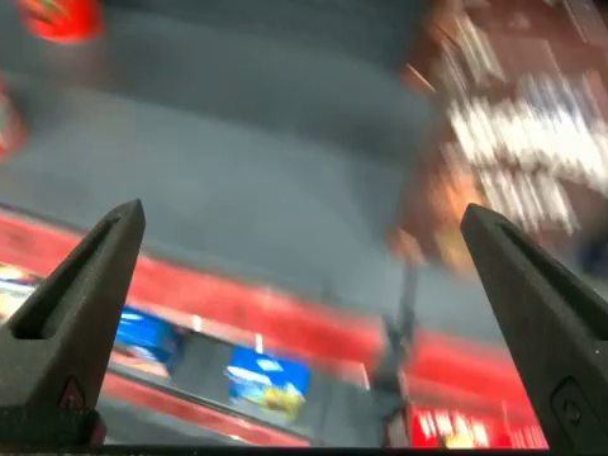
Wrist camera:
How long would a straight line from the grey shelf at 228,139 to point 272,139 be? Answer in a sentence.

The grey shelf at 228,139 and point 272,139 sit about 3.7 cm from each other.

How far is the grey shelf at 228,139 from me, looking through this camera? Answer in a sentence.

From where the picture was taken, the grey shelf at 228,139 is about 34.4 cm away.

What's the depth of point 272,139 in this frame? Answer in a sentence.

Seen from the camera, point 272,139 lies at a depth of 34.9 cm.

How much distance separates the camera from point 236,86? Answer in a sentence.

As far as I can tell, point 236,86 is 38.6 cm from the camera.

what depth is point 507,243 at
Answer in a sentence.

Measured from the camera, point 507,243 is 10.8 cm away.

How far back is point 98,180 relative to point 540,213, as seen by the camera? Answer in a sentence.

Behind point 540,213, at a greater camera distance, sits point 98,180, by 7.8 cm.

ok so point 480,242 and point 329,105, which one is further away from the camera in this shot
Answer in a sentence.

Ranking point 480,242 and point 329,105 by depth, the farther comes out as point 329,105.

